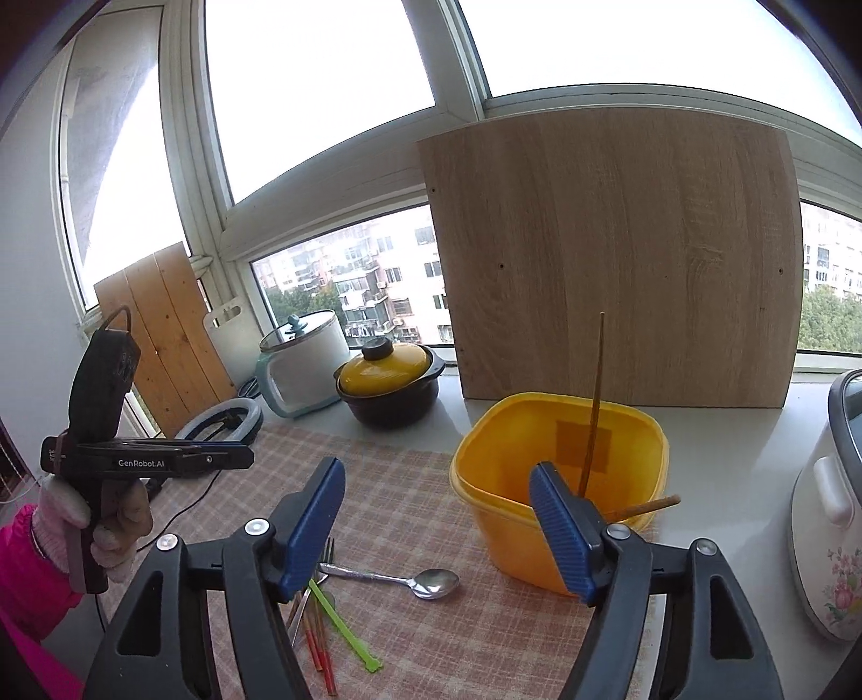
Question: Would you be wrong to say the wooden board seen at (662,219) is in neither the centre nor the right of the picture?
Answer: yes

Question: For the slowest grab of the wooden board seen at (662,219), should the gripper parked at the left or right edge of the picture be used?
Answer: left

